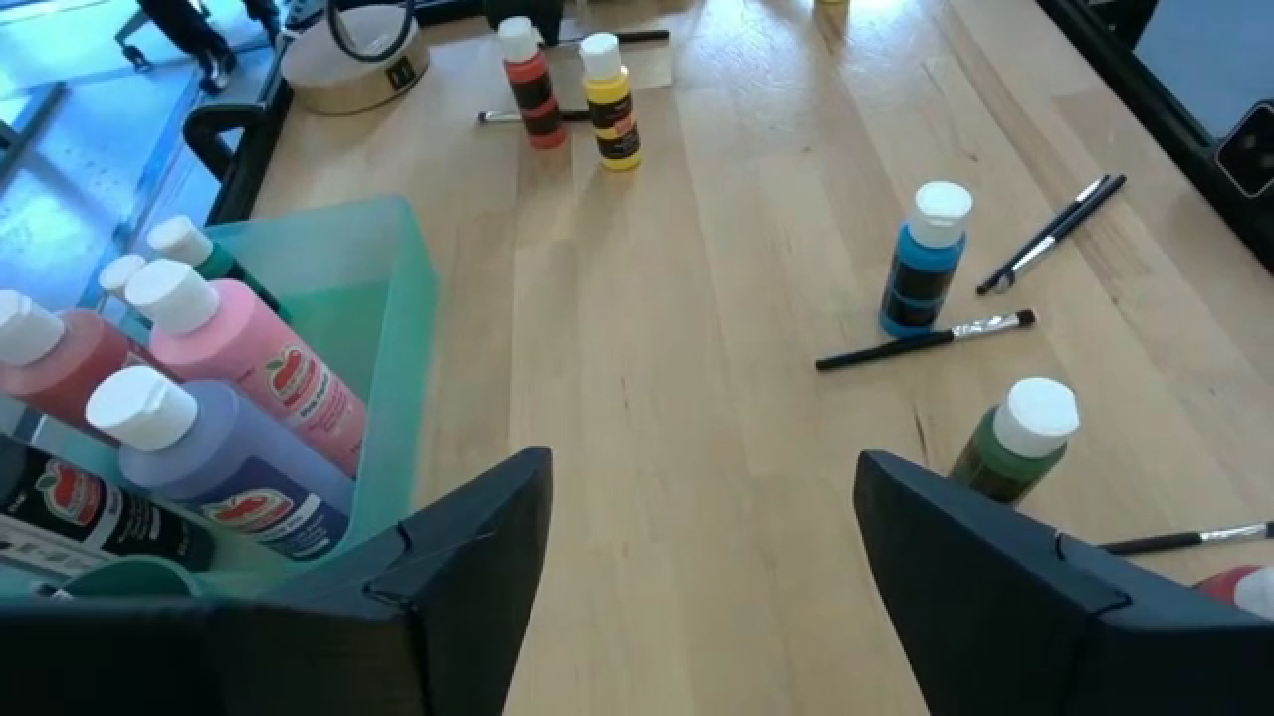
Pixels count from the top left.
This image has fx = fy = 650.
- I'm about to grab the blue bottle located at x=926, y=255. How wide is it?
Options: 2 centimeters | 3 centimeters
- 3 centimeters
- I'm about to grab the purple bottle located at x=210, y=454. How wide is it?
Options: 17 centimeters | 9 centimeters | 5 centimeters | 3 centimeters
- 5 centimeters
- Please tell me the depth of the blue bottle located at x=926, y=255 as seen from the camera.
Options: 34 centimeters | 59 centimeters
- 34 centimeters
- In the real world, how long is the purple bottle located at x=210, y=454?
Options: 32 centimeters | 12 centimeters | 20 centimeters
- 12 centimeters
